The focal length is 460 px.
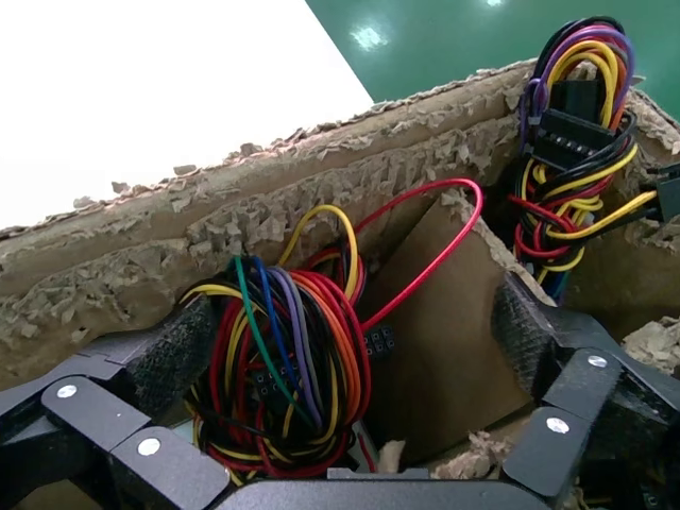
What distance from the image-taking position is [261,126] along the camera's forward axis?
49.5 centimetres

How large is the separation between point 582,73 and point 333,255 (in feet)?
0.356

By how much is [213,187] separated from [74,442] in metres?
0.070

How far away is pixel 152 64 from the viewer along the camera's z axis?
20.60 inches

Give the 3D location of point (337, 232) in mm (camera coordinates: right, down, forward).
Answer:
(-1, -8, 162)

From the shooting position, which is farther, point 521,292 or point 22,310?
point 521,292

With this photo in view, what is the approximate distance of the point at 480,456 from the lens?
123mm

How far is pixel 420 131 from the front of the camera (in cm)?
15.2

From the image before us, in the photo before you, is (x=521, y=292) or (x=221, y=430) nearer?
(x=521, y=292)

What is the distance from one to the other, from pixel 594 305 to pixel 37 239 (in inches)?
8.31

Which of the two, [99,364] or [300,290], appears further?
[300,290]

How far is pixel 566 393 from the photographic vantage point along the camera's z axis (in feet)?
0.300

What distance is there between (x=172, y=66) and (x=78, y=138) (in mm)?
138

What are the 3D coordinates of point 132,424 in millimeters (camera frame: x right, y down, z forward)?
(-37, 30, 80)

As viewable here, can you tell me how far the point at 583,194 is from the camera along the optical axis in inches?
6.22

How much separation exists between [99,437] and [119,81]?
0.527 meters

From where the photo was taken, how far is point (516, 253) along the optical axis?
0.178 metres

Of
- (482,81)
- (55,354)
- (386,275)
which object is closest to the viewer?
(55,354)

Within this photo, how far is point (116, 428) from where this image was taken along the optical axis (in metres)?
0.079

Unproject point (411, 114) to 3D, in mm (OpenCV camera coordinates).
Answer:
(23, -45, 150)

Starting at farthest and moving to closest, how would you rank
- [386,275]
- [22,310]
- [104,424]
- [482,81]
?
[386,275], [482,81], [22,310], [104,424]

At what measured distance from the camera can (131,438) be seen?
7.7cm

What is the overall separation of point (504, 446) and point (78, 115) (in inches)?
20.42
